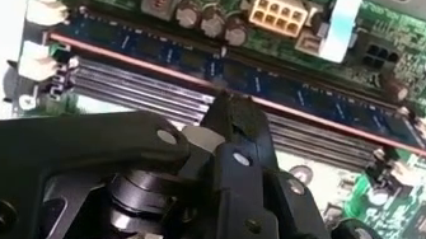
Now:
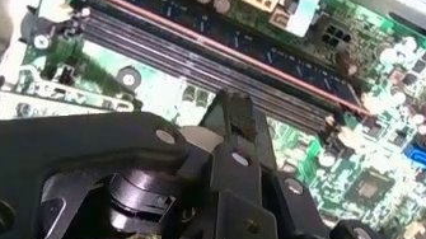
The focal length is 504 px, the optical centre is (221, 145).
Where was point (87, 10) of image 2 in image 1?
[74, 60]
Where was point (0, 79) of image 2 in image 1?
out of view
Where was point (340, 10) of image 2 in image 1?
[380, 24]
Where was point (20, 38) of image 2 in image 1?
[5, 98]
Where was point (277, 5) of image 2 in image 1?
[304, 27]
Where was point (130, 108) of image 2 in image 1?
hidden
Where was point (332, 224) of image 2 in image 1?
out of view
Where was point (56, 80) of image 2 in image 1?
hidden
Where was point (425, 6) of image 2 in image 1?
out of view
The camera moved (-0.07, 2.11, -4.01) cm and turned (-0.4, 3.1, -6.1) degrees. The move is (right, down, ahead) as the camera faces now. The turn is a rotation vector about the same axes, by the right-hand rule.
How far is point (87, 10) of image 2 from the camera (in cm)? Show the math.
Match in image 1: (74, 60)
Lens distortion: small
Without the rotation = (74, 60) rotated by (0.4, -3.1, 6.1) degrees = (54, 38)
Disparity in x = 54 − 87 = -33 px
Pixels from centre = 54 − 221 = -167 px
Depth = (focal length × move right − pixels from centre × move ahead) ÷ disparity = (504 × (-0.07) − (-167) × (-4.01)) ÷ (-33) = (-35.28 − 669.67) ÷ (-33) = -704.95 ÷ (-33) = 21.4 cm
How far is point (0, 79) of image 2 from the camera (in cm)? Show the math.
Match in image 1: out of view, so can't triangulate
Depth by eye ≈ 23.1 cm
